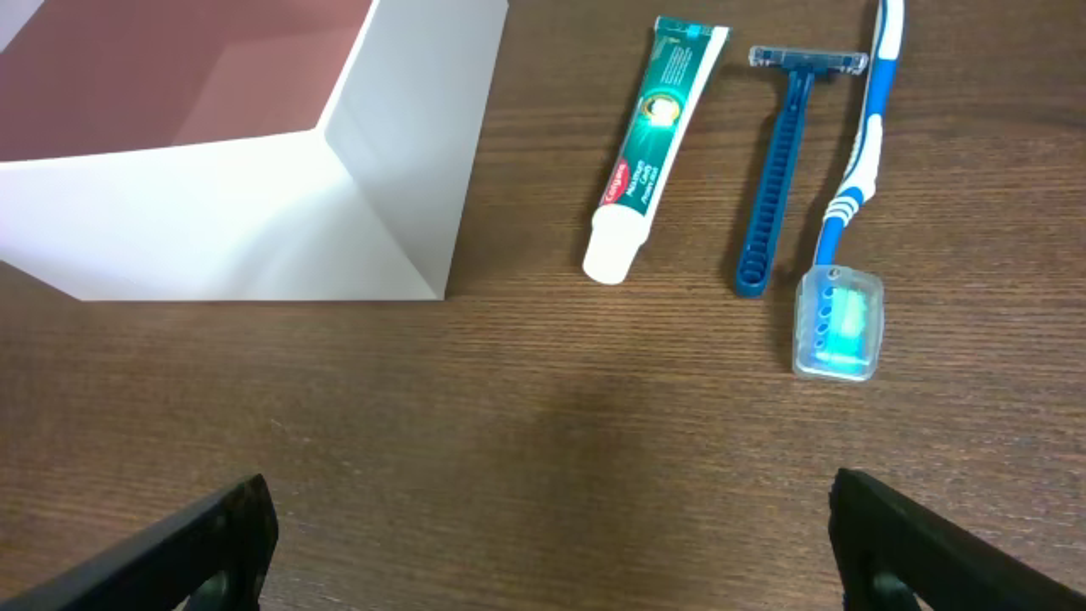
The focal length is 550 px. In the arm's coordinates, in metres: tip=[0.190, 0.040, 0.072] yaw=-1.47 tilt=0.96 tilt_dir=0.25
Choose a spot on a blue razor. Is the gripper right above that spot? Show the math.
Blue razor: pixel (808, 65)
Going straight down, the gripper lands at: (596, 554)
Gap right in the image ≈ 0.096 m
Gap up in the image ≈ 0.180 m
Image right, in the arm's axes = (cos(yaw), sin(yaw)) = (cos(-1.47), sin(-1.47)) = (0.101, -0.995)
Image up, in the arm's axes = (-sin(yaw), cos(yaw)) = (0.995, 0.101)
Move = gap right × image right + gap up × image up = 0.096 × (0.101, -0.995) + 0.180 × (0.995, 0.101) = (0.189, -0.077) m
New position = tip + move = (0.190, 0.040) + (0.189, -0.077) = (0.379, -0.037) m
Distance to move = √(0.189² + (-0.077)²) = 0.204 m
Lined up (within 0.02 m)? 0.204 ≥ 0.02, so no
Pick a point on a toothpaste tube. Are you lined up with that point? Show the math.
Toothpaste tube: pixel (688, 44)
Going straight down, the gripper lands at: (596, 554)
Gap right in the image ≈ 0.051 m
Gap up in the image ≈ 0.209 m
Image right, in the arm's axes = (cos(yaw), sin(yaw)) = (cos(-1.47), sin(-1.47)) = (0.101, -0.995)
Image up, in the arm's axes = (-sin(yaw), cos(yaw)) = (0.995, 0.101)
Move = gap right × image right + gap up × image up = 0.051 × (0.101, -0.995) + 0.209 × (0.995, 0.101) = (0.213, -0.030) m
New position = tip + move = (0.190, 0.040) + (0.213, -0.030) = (0.403, 0.010) m
Distance to move = √(0.213² + (-0.030)²) = 0.215 m
Lined up (within 0.02 m)? 0.215 ≥ 0.02, so no
